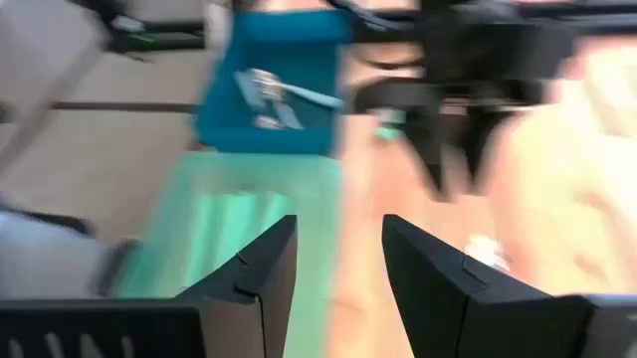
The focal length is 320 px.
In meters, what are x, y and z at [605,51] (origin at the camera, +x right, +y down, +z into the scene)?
(0.417, -0.186, 0.465)

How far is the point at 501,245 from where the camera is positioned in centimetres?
32.8

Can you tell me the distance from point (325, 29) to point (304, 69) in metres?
0.076

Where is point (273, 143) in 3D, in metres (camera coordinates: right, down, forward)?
(-0.052, -0.043, 0.388)

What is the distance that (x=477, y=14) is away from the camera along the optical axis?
22.5 centimetres

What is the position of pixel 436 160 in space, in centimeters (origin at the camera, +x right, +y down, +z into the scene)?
(9.3, -1.5, 25.3)

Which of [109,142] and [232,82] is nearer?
[232,82]

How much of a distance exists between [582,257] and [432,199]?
149mm

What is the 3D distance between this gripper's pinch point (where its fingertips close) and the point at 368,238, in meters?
0.250

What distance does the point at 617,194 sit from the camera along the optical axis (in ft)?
1.124

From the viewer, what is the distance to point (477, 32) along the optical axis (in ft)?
0.723

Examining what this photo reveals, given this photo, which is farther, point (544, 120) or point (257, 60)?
point (257, 60)

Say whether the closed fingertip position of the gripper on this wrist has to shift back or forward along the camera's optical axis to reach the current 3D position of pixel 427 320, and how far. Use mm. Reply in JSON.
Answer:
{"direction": "back", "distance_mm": 33}

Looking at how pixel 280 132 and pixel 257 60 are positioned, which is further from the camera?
pixel 257 60

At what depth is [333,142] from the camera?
38.6 cm

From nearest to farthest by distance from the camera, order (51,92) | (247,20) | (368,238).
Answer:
(368,238) → (247,20) → (51,92)

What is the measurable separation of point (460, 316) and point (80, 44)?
2303mm

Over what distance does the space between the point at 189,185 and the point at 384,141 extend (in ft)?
0.827

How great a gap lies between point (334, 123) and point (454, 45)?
229mm

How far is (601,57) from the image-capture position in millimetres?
460

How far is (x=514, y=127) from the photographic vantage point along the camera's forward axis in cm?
40.9

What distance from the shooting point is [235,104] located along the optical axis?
482mm

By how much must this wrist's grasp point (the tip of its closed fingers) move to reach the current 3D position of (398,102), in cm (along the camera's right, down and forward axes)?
(4.2, -6.8, 10.2)

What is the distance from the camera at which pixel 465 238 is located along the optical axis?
338 mm

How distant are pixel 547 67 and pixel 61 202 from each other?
5.396 ft

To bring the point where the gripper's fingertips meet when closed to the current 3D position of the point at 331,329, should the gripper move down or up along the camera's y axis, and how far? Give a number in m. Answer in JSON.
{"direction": "down", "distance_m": 0.123}

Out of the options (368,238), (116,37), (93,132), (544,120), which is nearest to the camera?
(368,238)
